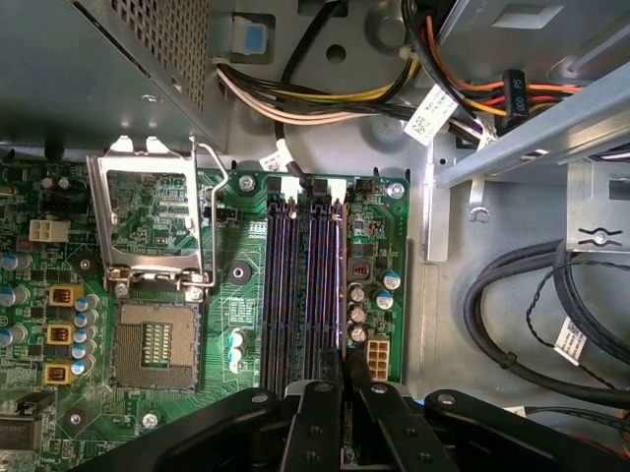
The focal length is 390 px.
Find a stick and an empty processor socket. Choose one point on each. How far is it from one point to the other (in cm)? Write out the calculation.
Stick: pixel (344, 339), depth ~ 17.8 cm
Empty processor socket: pixel (158, 339), depth ~ 18.7 cm
Offset in the image plane ~ 8.9 cm
Depth offset = 18.7 - 17.8 = 0.9 cm
Straight-line distance = sqrt(offset in the image plane**2 + depth offset**2) = sqrt(8.9**2 + 0.9**2) = 8.9 cm
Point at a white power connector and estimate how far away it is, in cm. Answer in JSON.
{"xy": [376, 352], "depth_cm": 17.8}
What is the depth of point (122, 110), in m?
0.14
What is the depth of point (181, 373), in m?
0.19
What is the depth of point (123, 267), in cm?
18.4
